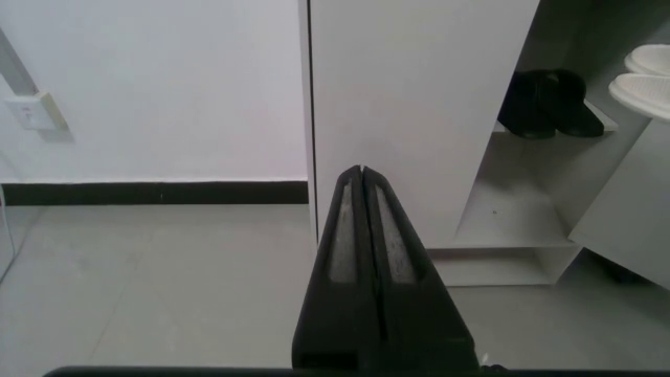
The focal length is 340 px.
Seen from the camera, the surface at (414,24) lies at a depth of forty centimetres.
Relative to the camera, the surface at (542,320) sits at a depth of seventy-five centimetres.
In the real scene, the surface at (93,128) and the surface at (471,253) are separated by ninety-six centimetres, point to point.
The 3D distance between the surface at (542,320) and the surface at (114,53) comes to one hundred eight centimetres.
A string stretched from the surface at (414,24) to the surface at (580,21) would measure fifty-two centimetres.
